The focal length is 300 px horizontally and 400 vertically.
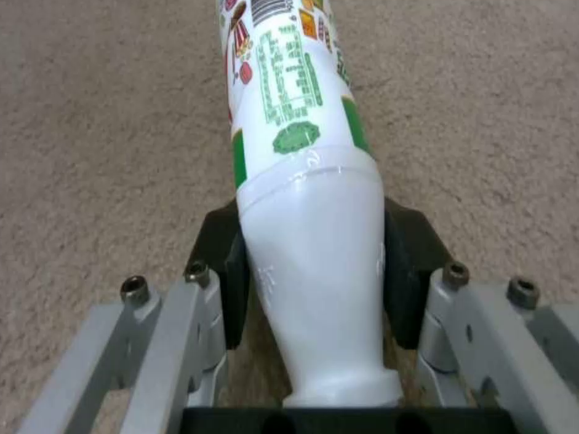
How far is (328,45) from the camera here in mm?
114

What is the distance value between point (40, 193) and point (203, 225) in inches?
4.43

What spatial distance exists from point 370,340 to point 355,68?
13.4cm

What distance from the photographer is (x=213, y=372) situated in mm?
86

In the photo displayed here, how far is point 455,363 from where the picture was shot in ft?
0.276

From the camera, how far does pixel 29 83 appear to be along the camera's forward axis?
18.3 cm

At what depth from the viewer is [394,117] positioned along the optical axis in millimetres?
167

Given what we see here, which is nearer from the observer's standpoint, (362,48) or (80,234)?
(80,234)

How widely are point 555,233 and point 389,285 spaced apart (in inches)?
3.85

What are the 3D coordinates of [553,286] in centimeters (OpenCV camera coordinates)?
(11.3, 2.2, 12.8)

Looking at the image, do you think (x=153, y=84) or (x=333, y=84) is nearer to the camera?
(x=333, y=84)

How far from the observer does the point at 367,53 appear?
186mm

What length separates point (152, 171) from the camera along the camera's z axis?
0.512 feet

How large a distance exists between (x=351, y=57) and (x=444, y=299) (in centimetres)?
13.9

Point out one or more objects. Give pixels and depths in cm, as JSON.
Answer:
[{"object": "bottle", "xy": [306, 181], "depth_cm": 9.1}, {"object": "carpet", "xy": [85, 119], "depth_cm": 17.1}]

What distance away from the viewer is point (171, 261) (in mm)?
138

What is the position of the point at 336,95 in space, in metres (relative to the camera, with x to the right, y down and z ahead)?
(0.016, -0.032, 0.105)

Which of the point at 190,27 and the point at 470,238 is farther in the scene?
the point at 190,27
